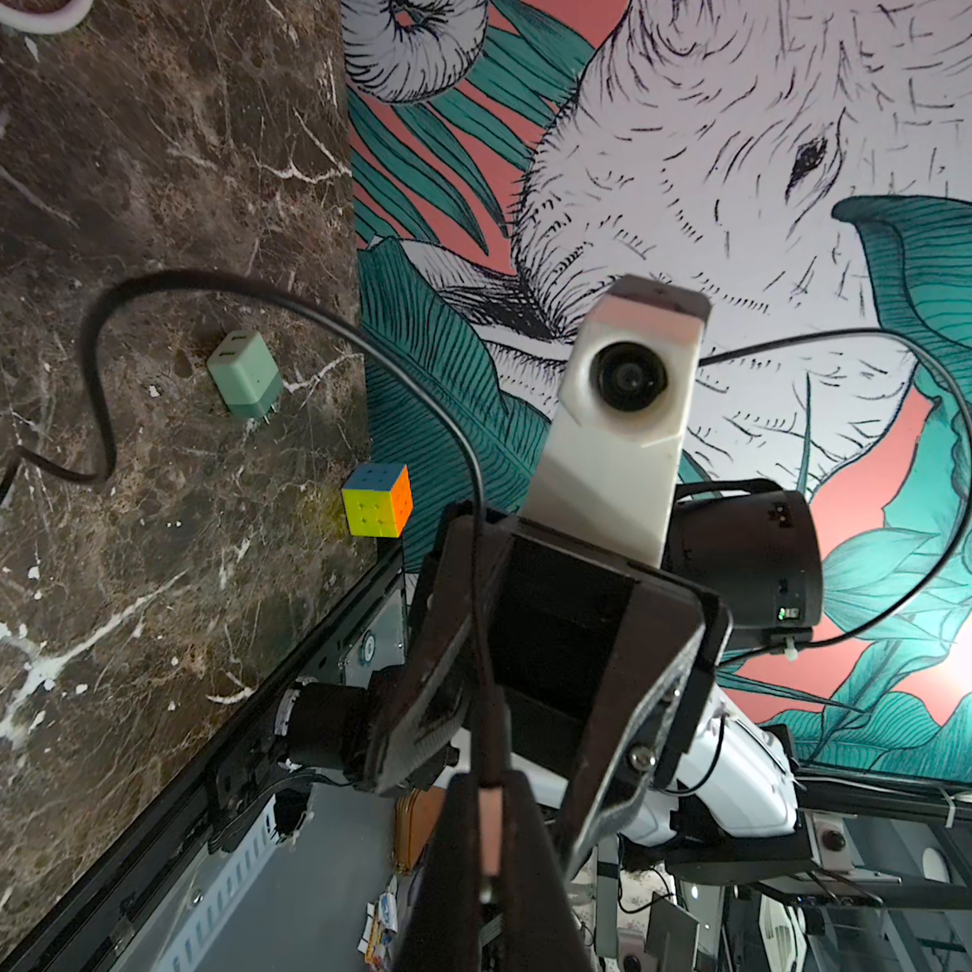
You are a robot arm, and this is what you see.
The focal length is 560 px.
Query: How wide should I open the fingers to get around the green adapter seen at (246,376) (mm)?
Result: 43 mm
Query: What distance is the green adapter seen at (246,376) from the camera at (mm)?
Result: 385 mm
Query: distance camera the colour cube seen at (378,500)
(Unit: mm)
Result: 586 mm
